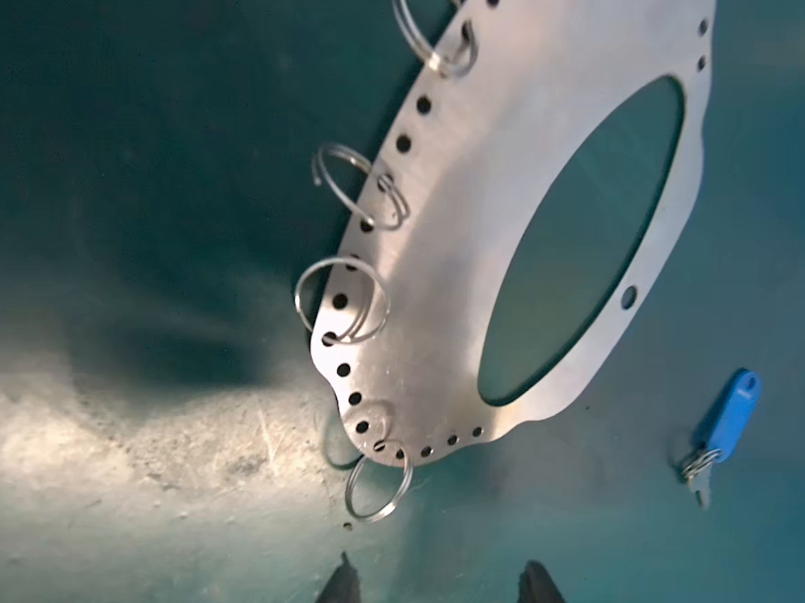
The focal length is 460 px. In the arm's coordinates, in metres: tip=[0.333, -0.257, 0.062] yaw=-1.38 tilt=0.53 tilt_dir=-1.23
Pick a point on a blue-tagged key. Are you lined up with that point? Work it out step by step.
Blue-tagged key: at (737, 402)
Spot straight below the gripper: (344, 447)
Gap right in the picture ≈ 0.208 m
Gap up in the picture ≈ -0.044 m (as if seen from straight overhead; perspective puts the point's pixel above the landing spot)
Picture right, in the arm's axes = (cos(yaw), sin(yaw)) = (cos(-1.38), sin(-1.38)) = (0.190, -0.982)
Picture up, in the arm's axes = (-sin(yaw), cos(yaw)) = (0.982, 0.190)
Move = gap right × picture right + gap up × picture up = 0.208 × (0.190, -0.982) + (-0.044) × (0.982, 0.190) = (-0.004, -0.213) m
Target = tip + move = (0.333, -0.257) + (-0.004, -0.213) = (0.329, -0.470) m
Length of the move = √((-0.004)² + (-0.213)²) = 0.213 m
Lined up (within 0.02 m)? 0.213 ≥ 0.02, so no
